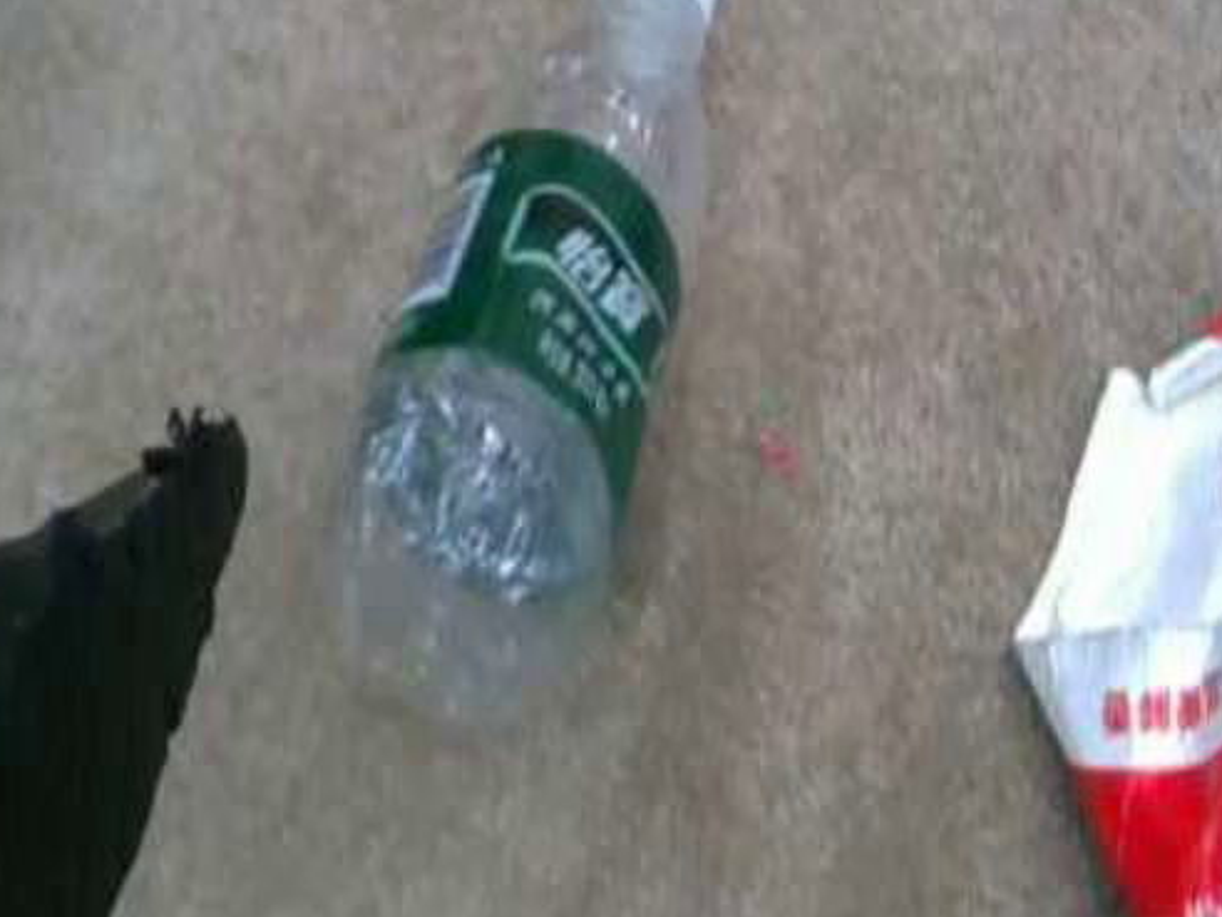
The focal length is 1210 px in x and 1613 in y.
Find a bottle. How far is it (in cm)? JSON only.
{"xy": [488, 475], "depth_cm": 22.2}
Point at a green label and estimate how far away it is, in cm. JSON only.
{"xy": [545, 272], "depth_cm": 24.1}
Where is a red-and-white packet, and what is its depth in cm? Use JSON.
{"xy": [1215, 786], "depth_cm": 23.1}
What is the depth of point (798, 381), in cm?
31.0
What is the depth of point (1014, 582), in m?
0.287
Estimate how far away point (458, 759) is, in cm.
26.5
